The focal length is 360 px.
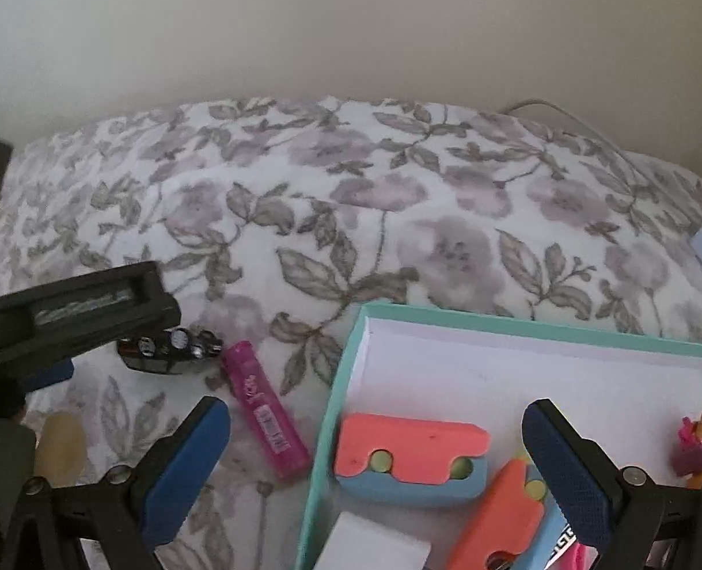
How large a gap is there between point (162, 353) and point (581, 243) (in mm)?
290

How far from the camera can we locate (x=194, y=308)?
0.22 m

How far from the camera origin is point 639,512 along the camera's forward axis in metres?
0.04

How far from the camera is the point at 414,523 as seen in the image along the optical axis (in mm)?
141

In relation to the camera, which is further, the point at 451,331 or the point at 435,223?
the point at 435,223

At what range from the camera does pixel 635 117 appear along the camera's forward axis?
0.28 m

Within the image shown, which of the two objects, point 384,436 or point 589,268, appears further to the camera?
point 589,268

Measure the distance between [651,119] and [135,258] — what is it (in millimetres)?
562

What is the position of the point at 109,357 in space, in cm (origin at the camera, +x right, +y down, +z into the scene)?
(-17.4, 5.0, 20.8)

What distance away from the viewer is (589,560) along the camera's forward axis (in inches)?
4.37

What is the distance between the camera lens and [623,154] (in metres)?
0.28

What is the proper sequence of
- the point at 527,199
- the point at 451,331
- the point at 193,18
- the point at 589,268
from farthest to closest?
1. the point at 193,18
2. the point at 527,199
3. the point at 589,268
4. the point at 451,331

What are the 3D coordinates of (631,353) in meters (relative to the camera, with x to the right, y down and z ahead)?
(0.166, 0.040, 0.160)

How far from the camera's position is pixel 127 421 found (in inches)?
7.17

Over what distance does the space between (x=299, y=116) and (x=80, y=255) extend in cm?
26.1

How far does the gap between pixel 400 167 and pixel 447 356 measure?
0.537 ft

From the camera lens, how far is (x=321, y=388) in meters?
0.19

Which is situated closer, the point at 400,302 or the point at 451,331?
the point at 451,331

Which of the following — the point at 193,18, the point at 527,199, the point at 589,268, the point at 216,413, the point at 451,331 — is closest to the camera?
the point at 216,413

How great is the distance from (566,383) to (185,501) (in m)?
0.19

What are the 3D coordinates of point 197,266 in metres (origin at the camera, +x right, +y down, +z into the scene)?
(-0.112, -0.014, 0.241)

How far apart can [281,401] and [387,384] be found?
5.9cm

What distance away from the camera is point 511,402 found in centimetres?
16.8
